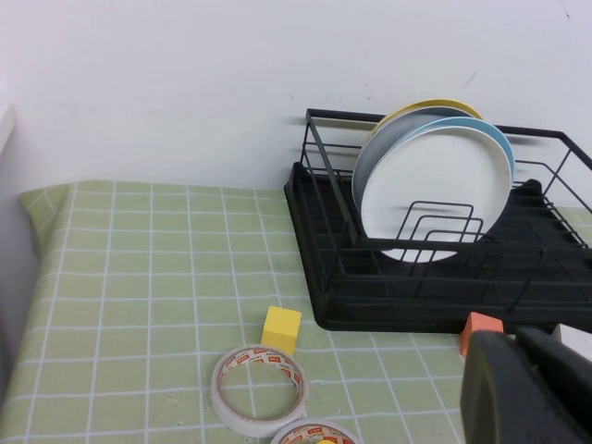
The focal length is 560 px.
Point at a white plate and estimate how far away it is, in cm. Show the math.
Position in the image: (447, 164)
Edges: (368, 180), (511, 186)
Apparent span = √((511 − 368)² + (186 − 180)²) = 143 px
True span ≈ 19.1 cm
Distance = focal length × true span ÷ apparent span = 560 × 19.1 ÷ 143 = 74.8 cm
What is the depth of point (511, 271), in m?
0.759
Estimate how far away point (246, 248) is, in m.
0.720
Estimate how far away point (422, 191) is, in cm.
71.7
